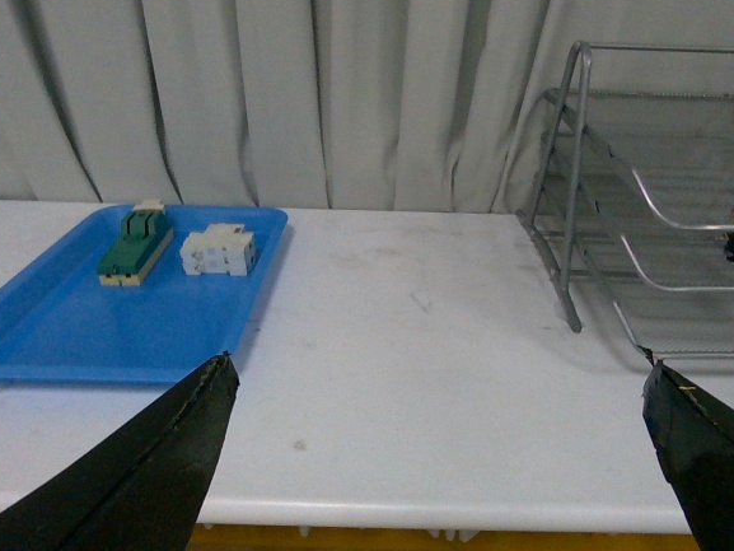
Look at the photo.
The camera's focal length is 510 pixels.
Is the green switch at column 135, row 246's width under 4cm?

no

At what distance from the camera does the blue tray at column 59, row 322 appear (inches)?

It's 20.4in away.

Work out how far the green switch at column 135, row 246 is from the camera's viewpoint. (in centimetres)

Estimated at 58.2cm.

